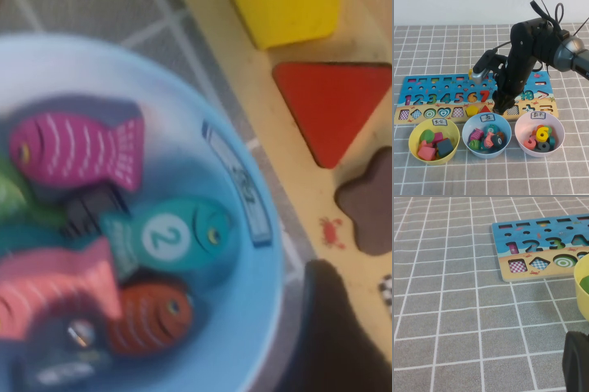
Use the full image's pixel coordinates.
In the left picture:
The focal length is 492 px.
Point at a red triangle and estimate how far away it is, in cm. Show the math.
Pixel: (331, 101)
Edges: (333, 62), (333, 167)
Apparent span = 167 - 62 = 105 px
Physical span ≈ 3.2 cm
Depth = focal length * physical span / apparent span = 492 * 3.2 / 105 = 15.0 cm
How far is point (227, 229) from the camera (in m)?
0.153
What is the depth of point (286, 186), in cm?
16.0
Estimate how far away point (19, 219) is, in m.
0.148
